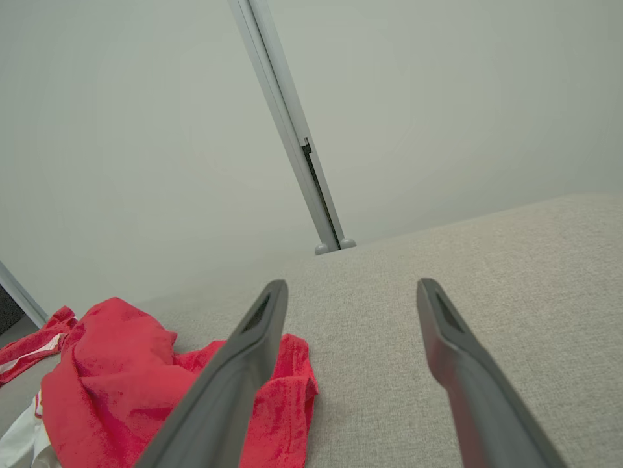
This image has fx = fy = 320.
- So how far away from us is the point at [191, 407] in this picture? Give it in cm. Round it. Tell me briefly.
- The point at [191, 407] appears at a camera distance of 6 cm.
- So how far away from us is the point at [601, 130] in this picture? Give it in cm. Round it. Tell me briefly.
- The point at [601, 130] appears at a camera distance of 61 cm.
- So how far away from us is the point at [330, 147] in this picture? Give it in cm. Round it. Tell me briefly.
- The point at [330, 147] appears at a camera distance of 73 cm.
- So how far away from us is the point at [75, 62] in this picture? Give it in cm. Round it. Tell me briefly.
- The point at [75, 62] appears at a camera distance of 74 cm.
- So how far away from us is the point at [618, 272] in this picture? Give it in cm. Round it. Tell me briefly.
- The point at [618, 272] appears at a camera distance of 24 cm.
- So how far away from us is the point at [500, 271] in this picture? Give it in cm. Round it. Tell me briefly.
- The point at [500, 271] appears at a camera distance of 29 cm.
